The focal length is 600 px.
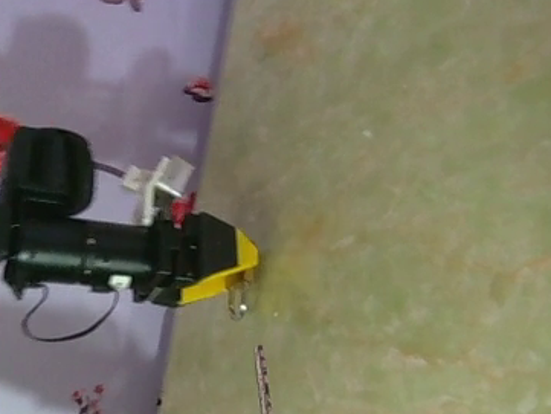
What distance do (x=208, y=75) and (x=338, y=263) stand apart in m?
0.478

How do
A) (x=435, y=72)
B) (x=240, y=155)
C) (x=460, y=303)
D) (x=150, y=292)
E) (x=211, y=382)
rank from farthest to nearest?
(x=240, y=155), (x=211, y=382), (x=150, y=292), (x=435, y=72), (x=460, y=303)

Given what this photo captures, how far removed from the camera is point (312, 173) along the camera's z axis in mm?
531

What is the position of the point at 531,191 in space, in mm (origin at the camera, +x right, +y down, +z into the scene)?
(144, -8, 335)

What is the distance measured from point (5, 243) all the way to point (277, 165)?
10.15 inches

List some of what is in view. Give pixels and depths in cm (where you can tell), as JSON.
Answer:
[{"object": "key", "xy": [267, 410]}, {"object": "distant padlock", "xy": [241, 298], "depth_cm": 58.0}]

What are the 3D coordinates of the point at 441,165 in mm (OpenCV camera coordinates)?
(111, -27, 400)

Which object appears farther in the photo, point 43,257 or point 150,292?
point 150,292

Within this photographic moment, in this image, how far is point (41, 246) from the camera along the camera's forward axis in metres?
0.464

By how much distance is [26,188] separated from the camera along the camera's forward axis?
18.67 inches

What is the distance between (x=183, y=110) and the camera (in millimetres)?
841

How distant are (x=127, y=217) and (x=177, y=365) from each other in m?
0.220

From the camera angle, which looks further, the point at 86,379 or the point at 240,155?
the point at 86,379

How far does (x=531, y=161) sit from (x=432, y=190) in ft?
0.245

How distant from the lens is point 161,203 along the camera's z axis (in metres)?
0.552

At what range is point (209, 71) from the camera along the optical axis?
86.4 centimetres

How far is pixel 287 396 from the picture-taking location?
1.574 feet

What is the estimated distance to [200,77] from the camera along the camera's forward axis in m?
0.856
